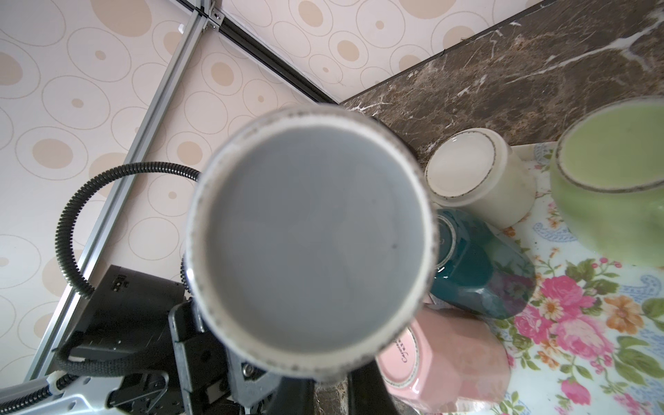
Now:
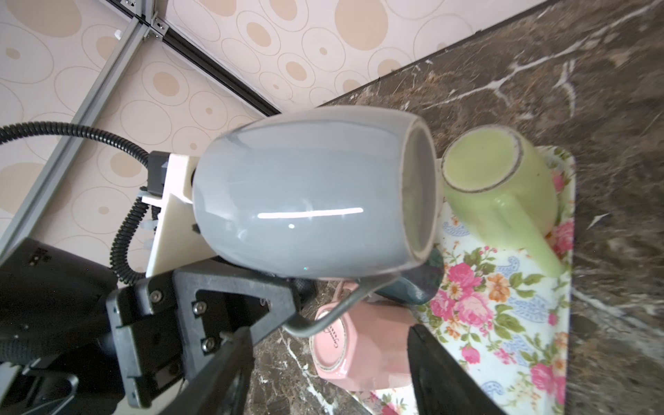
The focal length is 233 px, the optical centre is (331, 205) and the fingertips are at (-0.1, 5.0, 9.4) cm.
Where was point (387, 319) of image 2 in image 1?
[464, 336]
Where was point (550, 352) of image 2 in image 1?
out of view
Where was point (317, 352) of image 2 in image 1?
[383, 365]
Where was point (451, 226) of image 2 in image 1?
[547, 228]
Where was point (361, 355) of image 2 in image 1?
[436, 376]
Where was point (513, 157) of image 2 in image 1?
out of view
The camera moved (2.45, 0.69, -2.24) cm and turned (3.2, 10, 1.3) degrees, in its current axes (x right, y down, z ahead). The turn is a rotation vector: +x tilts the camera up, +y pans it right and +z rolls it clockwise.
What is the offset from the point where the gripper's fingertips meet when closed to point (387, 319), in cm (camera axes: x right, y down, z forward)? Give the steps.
In image 1: (464, 336)
Lens distortion: small
Corrected for the turn = (464, 336) rotated by (-3.2, -10, -1.3) degrees = (421, 340)
Disparity in x = 421 - 387 = 34 px
Pixels from centre = 421 - 331 = 90 px
Depth = (focal length * move right - pixels from centre * move ahead) / disparity = (233 * 2.45 - 90 * (-2.24)) / 34 = (570.85 - (-201.6)) / 34 = 772.45 / 34 = 22.7 cm
Right of the camera ≈ 5.5 cm
Down from the camera ≈ 10.4 cm
Offset = (right, down, depth) - fingertips = (5.5, 10.4, 22.7) - (-0.1, 5.0, 9.4) = (5.6, 5.4, 13.3) cm
Would closing now pinch that exact spot? no
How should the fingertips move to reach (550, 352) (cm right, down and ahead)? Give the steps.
In image 1: out of view, so can't triangulate
Depth by eye ≈ 18.9 cm
Right of the camera ≈ 17.8 cm
Down from the camera ≈ 11.2 cm
Offset = (right, down, depth) - fingertips = (17.8, 11.2, 18.9) - (-0.1, 5.0, 9.4) = (17.9, 6.2, 9.5) cm
Would closing now pinch that exact spot? no
